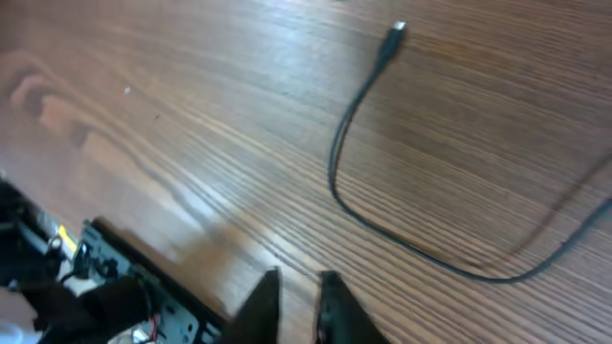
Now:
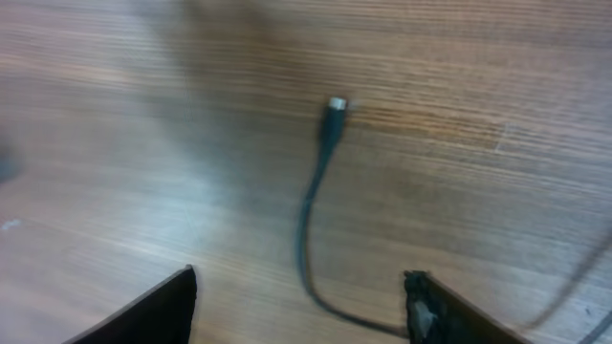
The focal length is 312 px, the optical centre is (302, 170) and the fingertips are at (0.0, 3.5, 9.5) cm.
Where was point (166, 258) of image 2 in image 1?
[228, 136]
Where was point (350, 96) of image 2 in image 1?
[410, 25]
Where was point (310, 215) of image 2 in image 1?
[354, 114]
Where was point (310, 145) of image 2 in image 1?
[371, 58]
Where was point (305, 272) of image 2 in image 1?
[332, 165]
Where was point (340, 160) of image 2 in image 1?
[389, 72]
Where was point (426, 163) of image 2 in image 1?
[449, 83]
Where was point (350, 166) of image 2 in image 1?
[395, 78]
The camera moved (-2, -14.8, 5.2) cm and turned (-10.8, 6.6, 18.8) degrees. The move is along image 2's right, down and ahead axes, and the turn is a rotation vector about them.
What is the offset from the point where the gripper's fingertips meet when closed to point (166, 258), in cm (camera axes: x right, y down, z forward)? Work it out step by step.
Same point in image 1: (228, 136)
Lens distortion: small
Corrected for the turn = (228, 136) rotated by (10.8, -6.6, -18.8) degrees = (169, 107)
Disparity in y = 107 - 258 = -151 px
Pixels from centre = 107 - 170 = -63 px
Depth = (focal length · move down - pixels from centre · move ahead) / disparity = (312 · (-14.8) - (-63) · 5.2) / (-151) = (-4617.6 - (-327.6)) / (-151) = -4290 / (-151) = 28.4 cm
Right of the camera ≈ -12.5 cm
Down from the camera ≈ 8.1 cm
From the fingertips = (right, down, depth) - fingertips = (-12.5, 8.1, 28.4) - (0.0, 3.5, 9.5) = (-12.5, 4.6, 18.9) cm
If I closed now, would that point be between the fingertips? no
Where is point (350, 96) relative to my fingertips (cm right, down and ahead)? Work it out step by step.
Same point in image 1: (410, 25)
Lens distortion: small
Corrected for the turn = (410, 25) rotated by (10.8, -6.6, -18.8) degrees = (315, -74)
Disparity in y = -74 - 96 = -170 px
Pixels from centre = -74 - 170 = -244 px
Depth = (focal length · move down - pixels from centre · move ahead) / disparity = (312 · (-14.8) - (-244) · 5.2) / (-170) = (-4617.6 - (-1268.8)) / (-170) = -3348.8 / (-170) = 19.7 cm
Right of the camera = (x - centre x) · depth / focal length = (350 - 302) · 19.7 / 312 = 3.0 cm
Down from the camera = (y - centre y) · depth / focal length = (96 - 170) · 19.7 / 312 = -4.7 cm
From the fingertips = (right, down, depth) - fingertips = (3.0, -4.7, 19.7) - (0.0, 3.5, 9.5) = (3.0, -8.2, 10.2) cm
If I closed now, would that point be between the fingertips? no
